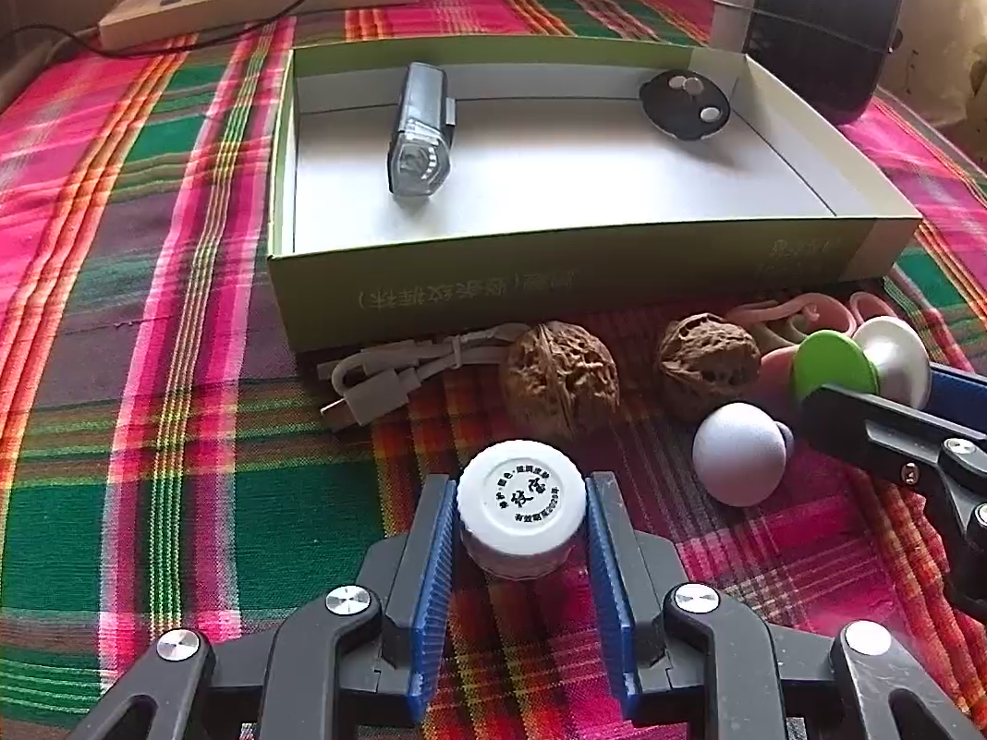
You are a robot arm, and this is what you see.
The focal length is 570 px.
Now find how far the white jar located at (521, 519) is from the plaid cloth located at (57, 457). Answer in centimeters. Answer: 13.0 cm.
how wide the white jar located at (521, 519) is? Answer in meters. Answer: 0.025 m.
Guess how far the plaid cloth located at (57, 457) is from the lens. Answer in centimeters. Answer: 11.9 cm.
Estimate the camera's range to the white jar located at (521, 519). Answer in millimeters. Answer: 109 mm.
